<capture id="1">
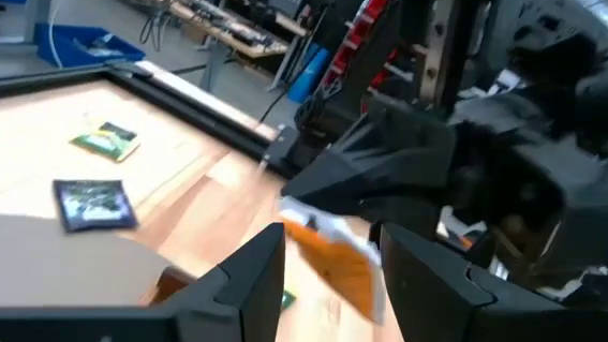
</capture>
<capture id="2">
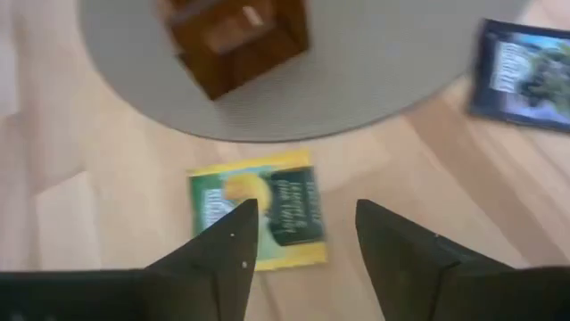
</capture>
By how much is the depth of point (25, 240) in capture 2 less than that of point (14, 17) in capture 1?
92.3 in.
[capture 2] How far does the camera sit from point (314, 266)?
About 6.2 in.
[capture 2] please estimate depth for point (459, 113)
About 6.7 in.
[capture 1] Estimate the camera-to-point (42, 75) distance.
About 18.7 in.
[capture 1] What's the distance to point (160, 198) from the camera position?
About 16.0 in.
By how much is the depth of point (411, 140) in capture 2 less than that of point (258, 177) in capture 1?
15.5 in.
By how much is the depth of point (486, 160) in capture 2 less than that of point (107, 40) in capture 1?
95.6 in.
